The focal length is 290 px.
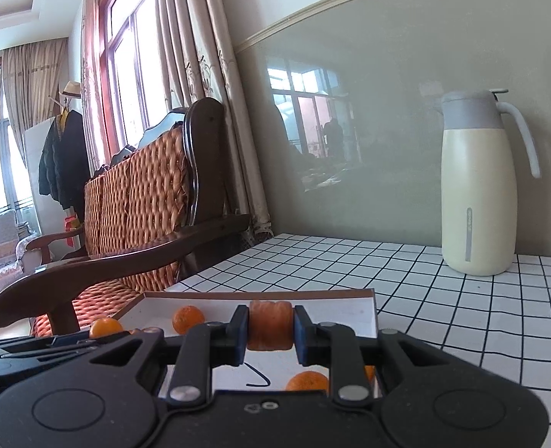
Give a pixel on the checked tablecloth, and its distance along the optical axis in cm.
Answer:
(469, 310), 28.3 cm

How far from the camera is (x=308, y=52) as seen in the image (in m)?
0.593

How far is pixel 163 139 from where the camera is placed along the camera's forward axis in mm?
794

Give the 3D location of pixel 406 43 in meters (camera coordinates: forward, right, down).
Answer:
(0.439, 0.256, -0.360)

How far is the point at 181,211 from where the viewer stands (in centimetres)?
71.9

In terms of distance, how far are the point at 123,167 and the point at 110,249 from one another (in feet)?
1.319

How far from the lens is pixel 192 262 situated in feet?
2.241

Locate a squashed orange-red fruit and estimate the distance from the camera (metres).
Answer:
(269, 325), 0.115 metres

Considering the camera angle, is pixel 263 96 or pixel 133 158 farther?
pixel 133 158

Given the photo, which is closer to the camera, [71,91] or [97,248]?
[97,248]

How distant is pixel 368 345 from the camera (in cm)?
8.3

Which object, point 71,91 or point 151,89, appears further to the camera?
point 71,91

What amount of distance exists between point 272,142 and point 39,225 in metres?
2.972

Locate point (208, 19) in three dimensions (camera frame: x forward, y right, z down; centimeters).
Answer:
(68.7, -19.8, -62.3)

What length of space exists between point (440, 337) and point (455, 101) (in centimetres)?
31.5

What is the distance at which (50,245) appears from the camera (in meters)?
1.862

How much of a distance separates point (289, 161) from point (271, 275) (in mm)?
335

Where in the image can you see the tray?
(369, 310)

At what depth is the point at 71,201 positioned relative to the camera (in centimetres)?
186.8

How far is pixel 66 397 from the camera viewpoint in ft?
0.139
